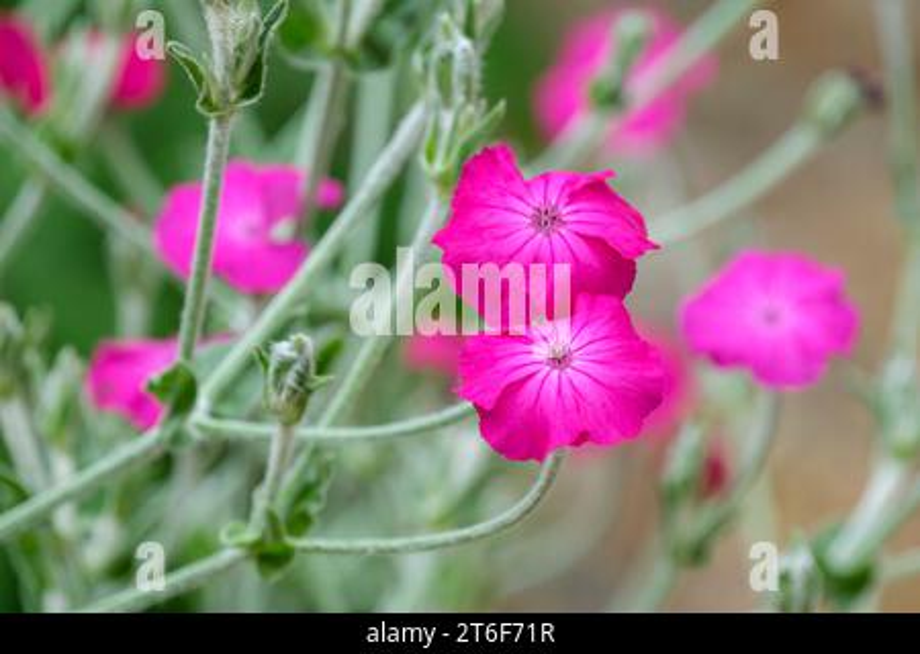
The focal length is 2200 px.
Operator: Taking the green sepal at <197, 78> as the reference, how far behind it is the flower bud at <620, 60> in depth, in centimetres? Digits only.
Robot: 12.1
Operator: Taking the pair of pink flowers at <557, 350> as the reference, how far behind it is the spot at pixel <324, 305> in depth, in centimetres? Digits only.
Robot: 8.0
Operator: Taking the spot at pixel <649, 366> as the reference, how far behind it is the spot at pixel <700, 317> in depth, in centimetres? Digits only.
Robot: 5.9
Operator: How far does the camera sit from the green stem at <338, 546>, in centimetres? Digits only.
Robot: 33.5
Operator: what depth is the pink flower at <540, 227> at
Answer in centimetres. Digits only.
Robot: 31.0
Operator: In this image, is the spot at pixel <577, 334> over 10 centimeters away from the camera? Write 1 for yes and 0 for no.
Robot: 1
